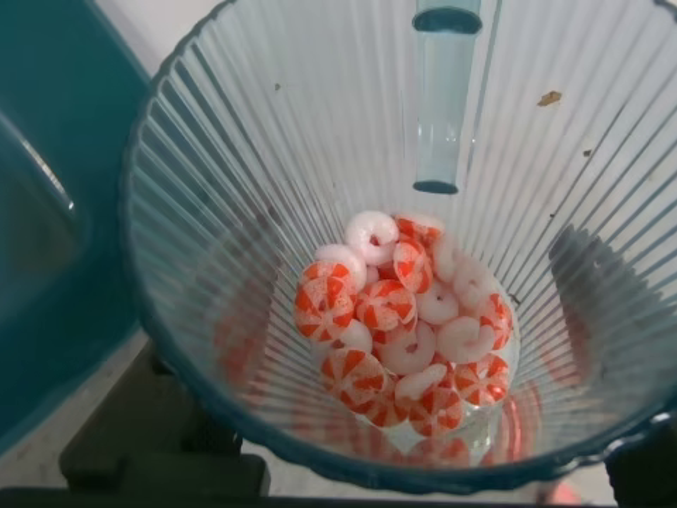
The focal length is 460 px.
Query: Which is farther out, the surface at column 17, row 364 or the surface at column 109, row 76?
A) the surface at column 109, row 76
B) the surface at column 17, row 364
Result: A
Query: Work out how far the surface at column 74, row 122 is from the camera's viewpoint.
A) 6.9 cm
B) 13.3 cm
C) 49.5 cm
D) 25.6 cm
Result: D
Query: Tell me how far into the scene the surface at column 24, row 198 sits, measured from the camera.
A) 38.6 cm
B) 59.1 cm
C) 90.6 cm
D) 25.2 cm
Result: D
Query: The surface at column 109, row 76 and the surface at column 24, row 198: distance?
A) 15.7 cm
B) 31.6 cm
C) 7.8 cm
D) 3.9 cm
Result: C
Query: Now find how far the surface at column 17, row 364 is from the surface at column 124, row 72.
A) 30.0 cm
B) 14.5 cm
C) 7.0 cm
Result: B
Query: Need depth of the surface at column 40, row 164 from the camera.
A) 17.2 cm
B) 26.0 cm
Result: B
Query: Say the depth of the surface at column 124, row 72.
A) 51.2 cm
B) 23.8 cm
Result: B
